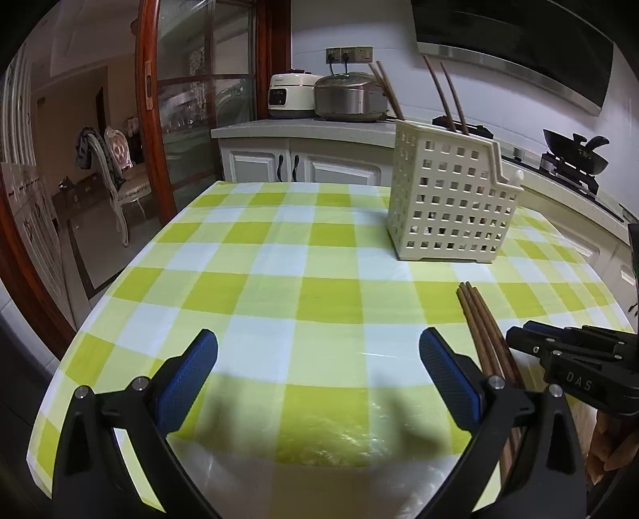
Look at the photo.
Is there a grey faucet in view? no
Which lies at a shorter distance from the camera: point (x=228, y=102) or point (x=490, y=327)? point (x=490, y=327)
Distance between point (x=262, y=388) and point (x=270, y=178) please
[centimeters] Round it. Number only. 84
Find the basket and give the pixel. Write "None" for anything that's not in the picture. (x=451, y=199)
